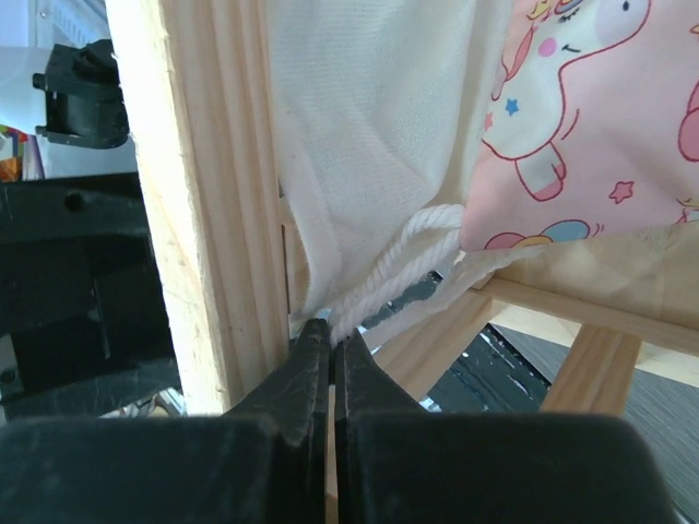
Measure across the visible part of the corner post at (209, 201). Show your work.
True span ≈ 2.9 cm
Edges: (146, 207), (278, 195)
Span in pixels = sqrt((278 - 146)^2 + (207 - 195)^2) = 133 px
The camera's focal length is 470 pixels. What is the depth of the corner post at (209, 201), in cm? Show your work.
Depth = focal length * true span / span in pixels = 470 * 2.9 / 133 = 10.2 cm
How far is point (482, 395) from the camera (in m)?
0.43
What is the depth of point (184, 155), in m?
0.09
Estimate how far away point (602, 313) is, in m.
0.23
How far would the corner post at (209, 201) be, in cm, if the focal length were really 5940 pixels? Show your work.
Depth = focal length * true span / span in pixels = 5940 * 2.9 / 133 = 129.5 cm
